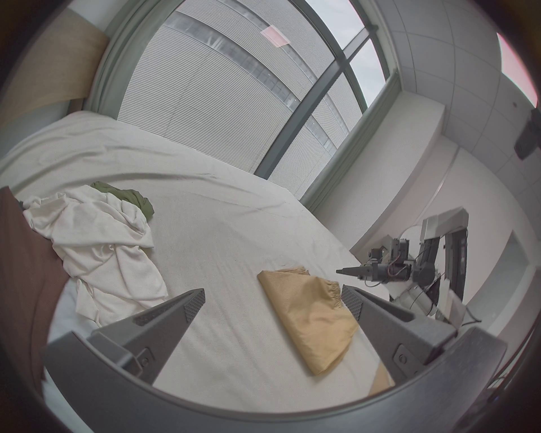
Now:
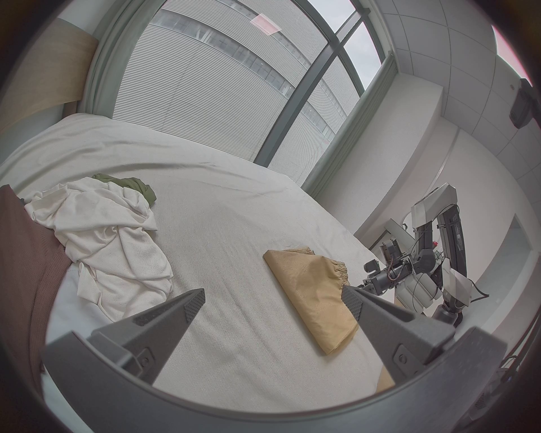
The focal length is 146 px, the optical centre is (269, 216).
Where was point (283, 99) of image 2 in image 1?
[288, 111]
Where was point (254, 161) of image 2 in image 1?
[255, 172]
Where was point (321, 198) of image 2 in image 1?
[319, 211]
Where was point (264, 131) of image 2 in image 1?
[266, 142]
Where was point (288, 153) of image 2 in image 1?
[289, 166]
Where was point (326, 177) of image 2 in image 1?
[325, 191]
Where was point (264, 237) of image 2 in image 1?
[260, 256]
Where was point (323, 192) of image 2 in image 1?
[322, 206]
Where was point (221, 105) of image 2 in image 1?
[226, 114]
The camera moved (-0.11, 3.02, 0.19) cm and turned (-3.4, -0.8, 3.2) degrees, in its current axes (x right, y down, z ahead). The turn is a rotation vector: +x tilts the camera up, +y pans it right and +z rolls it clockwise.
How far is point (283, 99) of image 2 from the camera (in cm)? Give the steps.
In image 1: (288, 111)
Lens distortion: too large to triangulate
Depth by eye ≈ 117.5 cm
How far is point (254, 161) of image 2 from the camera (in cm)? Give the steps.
In image 1: (255, 172)
Lens distortion: small
Corrected for the turn = (255, 172) rotated by (3.4, 0.8, -3.2) degrees = (254, 163)
Disparity in y = 163 - 161 = 2 px, too small to triangulate
Depth by eye ≈ 148.7 cm
